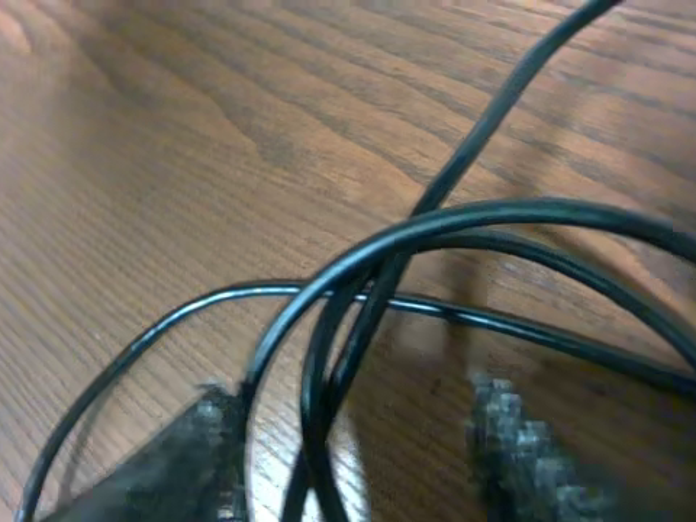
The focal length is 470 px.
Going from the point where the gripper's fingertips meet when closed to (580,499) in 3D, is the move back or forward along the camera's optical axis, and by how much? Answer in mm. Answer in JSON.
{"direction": "back", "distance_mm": 39}

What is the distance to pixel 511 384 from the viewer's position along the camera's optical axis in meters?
0.120

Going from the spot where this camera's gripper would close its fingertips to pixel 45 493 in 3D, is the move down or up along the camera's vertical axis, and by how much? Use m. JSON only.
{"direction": "down", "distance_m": 0.040}

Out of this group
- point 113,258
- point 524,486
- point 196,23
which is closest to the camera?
point 524,486

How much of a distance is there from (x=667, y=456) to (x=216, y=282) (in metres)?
0.131

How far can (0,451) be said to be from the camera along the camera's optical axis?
0.158 meters

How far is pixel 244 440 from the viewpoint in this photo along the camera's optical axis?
0.432ft

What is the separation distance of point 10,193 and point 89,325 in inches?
3.34

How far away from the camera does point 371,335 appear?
0.129 m

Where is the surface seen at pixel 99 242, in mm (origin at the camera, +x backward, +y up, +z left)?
(-177, 7, 95)

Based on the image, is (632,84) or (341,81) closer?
(632,84)

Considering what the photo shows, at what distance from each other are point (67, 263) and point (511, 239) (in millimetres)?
161

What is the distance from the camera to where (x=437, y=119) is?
0.500 ft

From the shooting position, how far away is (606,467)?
0.355 ft

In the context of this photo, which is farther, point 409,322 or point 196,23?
point 196,23

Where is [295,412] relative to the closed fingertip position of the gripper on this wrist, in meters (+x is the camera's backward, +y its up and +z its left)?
(-0.039, -0.009, 0.014)

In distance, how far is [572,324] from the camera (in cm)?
12.1

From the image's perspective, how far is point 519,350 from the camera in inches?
4.81

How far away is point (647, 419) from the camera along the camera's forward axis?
10.9cm

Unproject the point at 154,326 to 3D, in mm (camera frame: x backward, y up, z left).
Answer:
(-156, -22, 65)

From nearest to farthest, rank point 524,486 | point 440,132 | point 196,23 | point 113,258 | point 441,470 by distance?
point 524,486 → point 441,470 → point 440,132 → point 113,258 → point 196,23

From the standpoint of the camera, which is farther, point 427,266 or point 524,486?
point 427,266

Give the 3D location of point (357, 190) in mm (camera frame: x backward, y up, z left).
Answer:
(-152, 23, -3)

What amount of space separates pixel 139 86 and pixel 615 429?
0.211 meters

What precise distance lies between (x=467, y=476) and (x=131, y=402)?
0.345 feet

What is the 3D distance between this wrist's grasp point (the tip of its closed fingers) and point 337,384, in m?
0.034
